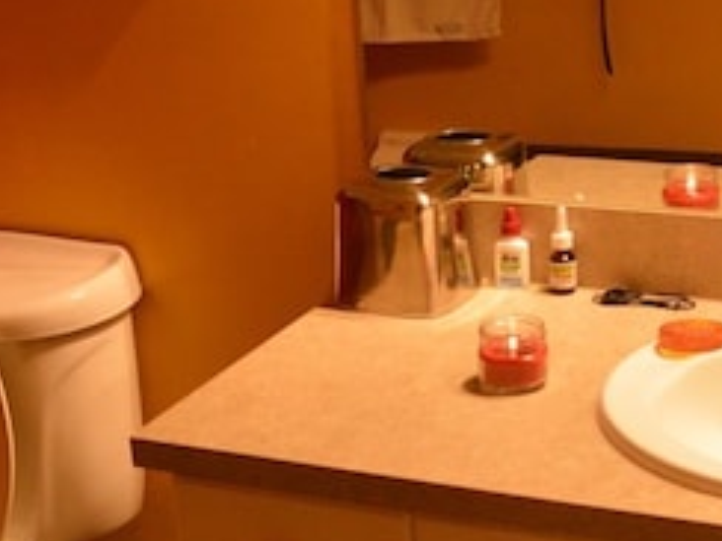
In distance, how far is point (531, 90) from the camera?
2.02 metres

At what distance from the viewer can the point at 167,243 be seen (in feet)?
7.42

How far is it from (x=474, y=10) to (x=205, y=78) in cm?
35

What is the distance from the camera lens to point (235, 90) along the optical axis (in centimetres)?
215

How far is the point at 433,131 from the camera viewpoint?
6.85ft

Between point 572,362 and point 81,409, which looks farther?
point 81,409

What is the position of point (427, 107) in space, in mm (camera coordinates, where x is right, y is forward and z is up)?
(79, 2091, 192)

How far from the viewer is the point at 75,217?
90.9 inches

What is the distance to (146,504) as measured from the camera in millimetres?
2388

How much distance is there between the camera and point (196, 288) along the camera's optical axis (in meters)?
2.26

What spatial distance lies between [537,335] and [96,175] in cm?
75

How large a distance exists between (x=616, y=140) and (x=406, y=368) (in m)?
0.38

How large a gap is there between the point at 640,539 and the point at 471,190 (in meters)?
0.63

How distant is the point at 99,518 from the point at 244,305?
1.11 ft

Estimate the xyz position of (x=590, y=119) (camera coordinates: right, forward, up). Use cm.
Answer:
(26, 200, 17)

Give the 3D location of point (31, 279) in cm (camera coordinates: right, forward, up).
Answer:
(-41, 220, -1)

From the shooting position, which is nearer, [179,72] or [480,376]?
[480,376]

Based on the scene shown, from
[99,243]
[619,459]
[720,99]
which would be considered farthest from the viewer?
[99,243]

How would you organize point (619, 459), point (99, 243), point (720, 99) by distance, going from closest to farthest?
point (619, 459), point (720, 99), point (99, 243)

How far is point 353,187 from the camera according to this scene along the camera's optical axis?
1969mm

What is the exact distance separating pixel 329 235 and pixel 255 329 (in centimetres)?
17

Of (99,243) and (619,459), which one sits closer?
(619,459)

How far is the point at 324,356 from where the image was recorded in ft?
6.16
